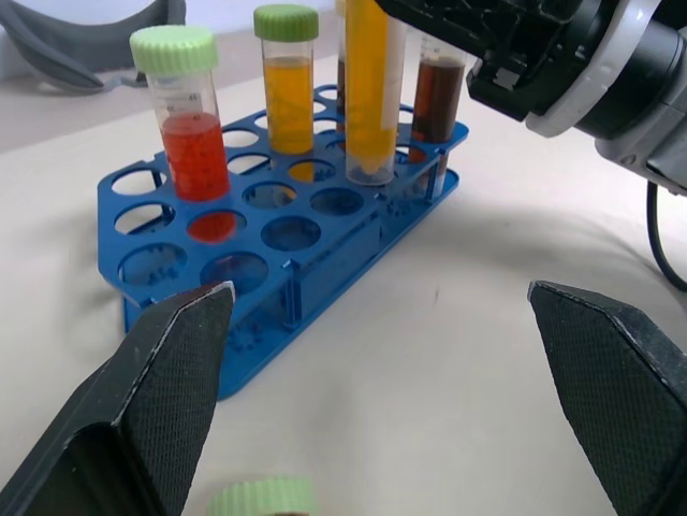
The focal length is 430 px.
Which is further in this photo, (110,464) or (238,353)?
(238,353)

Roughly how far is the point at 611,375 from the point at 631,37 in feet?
0.463

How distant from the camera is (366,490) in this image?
0.154m

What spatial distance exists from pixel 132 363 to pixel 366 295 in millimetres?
175

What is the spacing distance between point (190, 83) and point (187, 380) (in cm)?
15.5

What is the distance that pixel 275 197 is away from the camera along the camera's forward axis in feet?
0.771

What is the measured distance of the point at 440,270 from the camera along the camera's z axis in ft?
0.816

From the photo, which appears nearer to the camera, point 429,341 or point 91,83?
point 429,341

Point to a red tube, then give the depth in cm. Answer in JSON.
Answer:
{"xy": [189, 134], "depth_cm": 20.2}

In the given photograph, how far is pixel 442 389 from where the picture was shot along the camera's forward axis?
187 mm

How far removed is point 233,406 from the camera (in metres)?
0.180

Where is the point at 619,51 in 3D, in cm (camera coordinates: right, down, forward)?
(10.1, -7.7, 15.4)

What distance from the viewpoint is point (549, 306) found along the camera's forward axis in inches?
3.65

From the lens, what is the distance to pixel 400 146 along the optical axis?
10.87 inches

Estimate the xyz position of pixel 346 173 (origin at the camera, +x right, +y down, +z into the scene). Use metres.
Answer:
(0.001, -0.049, 0.243)

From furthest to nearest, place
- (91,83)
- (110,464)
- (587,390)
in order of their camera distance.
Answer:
(91,83), (587,390), (110,464)

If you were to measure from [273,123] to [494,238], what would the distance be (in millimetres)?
156

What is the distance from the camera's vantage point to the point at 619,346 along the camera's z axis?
0.229 feet
